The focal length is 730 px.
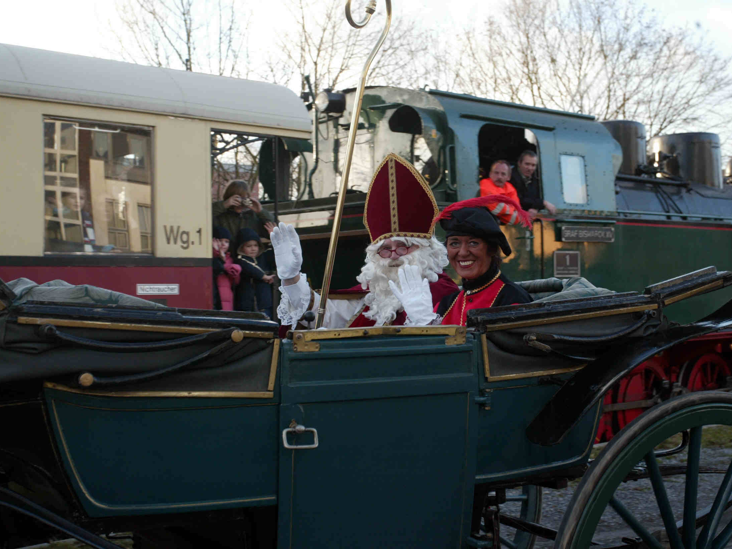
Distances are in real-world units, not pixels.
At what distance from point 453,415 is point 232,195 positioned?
11.1ft

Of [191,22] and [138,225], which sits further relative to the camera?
[191,22]

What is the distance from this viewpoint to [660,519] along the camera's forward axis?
12.4ft

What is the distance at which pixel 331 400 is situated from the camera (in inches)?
76.8

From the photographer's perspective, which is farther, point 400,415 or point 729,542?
point 729,542

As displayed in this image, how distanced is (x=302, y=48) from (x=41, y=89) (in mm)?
11581

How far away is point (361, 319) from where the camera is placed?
3.51 meters

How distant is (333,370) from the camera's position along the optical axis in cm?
197

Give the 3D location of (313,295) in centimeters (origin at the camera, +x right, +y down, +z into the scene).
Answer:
(-25, 10, 351)

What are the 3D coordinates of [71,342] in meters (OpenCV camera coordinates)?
(-0.67, 0.15, 1.66)

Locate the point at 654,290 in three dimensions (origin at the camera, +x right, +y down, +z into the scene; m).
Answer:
(1.01, 0.06, 2.55)

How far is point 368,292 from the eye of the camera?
361 cm

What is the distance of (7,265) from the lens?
4378mm

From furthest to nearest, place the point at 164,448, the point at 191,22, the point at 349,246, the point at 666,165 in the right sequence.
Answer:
the point at 191,22
the point at 666,165
the point at 349,246
the point at 164,448

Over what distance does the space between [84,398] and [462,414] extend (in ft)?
3.40

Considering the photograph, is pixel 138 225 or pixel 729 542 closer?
pixel 729 542

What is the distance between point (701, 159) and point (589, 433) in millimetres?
7768

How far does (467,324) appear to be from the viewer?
2227 mm

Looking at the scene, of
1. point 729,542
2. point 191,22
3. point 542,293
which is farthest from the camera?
point 191,22

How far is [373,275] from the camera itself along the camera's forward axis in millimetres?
3430

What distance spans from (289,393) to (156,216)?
323 centimetres

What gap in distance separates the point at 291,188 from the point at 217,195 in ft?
7.08

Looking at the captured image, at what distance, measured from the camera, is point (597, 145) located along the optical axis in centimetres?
679
